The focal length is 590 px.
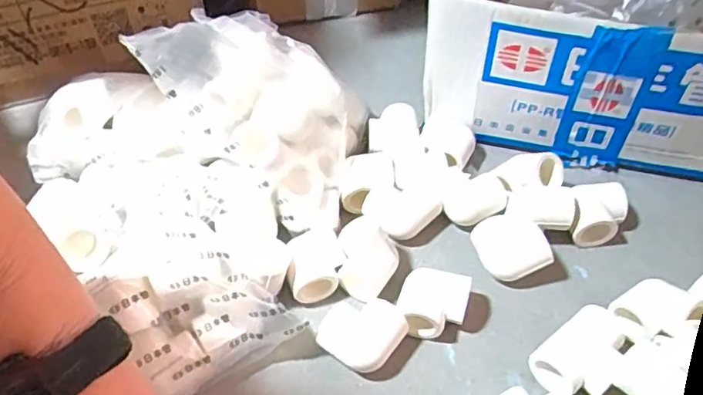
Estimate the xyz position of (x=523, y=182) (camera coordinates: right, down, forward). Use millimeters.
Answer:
(147, -13, 508)

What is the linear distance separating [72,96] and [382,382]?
0.370 m

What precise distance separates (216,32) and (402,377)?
0.306 m

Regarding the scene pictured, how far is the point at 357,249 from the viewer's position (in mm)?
466

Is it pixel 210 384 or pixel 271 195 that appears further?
pixel 271 195

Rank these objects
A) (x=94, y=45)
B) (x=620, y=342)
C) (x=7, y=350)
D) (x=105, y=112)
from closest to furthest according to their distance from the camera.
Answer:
(x=7, y=350) → (x=620, y=342) → (x=105, y=112) → (x=94, y=45)

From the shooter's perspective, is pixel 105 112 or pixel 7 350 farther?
pixel 105 112

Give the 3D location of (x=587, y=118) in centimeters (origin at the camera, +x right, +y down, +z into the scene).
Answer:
(21.0, -7.0, 52.9)

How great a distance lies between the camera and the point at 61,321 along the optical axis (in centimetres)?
29.1

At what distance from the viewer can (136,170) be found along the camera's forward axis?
1.703 ft

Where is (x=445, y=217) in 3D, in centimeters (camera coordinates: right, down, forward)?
(8.2, 1.7, 51.8)

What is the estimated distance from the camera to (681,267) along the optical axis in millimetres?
487

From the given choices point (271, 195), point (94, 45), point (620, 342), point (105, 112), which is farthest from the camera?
point (94, 45)

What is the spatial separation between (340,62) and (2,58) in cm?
35.7

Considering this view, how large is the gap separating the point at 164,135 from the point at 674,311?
42.7 cm

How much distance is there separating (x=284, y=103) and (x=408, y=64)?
0.266 meters

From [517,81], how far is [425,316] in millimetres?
230

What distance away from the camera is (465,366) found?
431 millimetres

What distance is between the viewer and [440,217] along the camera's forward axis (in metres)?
0.520

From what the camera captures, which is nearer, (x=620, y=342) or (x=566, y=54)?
(x=620, y=342)

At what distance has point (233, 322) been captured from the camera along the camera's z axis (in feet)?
1.359

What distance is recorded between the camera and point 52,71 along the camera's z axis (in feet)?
2.039

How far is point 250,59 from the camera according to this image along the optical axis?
0.485 metres
